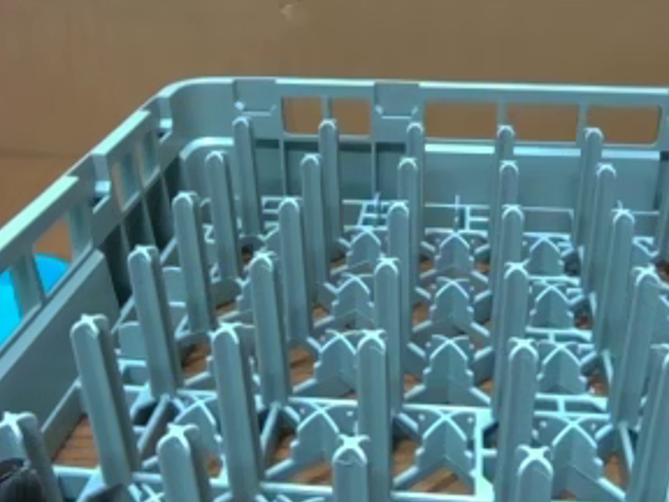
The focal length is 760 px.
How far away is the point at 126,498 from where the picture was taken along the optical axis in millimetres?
319

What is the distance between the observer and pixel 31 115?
0.651 meters

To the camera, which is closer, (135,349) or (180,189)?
(135,349)

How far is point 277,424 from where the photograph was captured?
0.354 meters

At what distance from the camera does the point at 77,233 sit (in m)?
0.383

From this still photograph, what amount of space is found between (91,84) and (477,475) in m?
0.467

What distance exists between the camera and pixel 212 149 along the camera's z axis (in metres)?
0.497

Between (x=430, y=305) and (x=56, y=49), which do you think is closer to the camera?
(x=430, y=305)

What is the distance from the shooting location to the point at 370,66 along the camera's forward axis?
579 mm

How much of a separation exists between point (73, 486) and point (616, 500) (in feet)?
0.717

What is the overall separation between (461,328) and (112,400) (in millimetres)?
185

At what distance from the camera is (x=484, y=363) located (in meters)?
0.370

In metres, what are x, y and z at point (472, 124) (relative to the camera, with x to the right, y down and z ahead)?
(0.096, -0.087, 0.513)

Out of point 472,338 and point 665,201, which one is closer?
point 472,338

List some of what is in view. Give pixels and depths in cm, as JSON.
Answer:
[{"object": "dish rack", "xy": [456, 352], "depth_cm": 35.4}]

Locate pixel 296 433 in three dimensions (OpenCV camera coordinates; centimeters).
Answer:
(-1.7, 8.5, 35.6)

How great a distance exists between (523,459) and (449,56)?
414 mm

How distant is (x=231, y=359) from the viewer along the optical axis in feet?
0.946
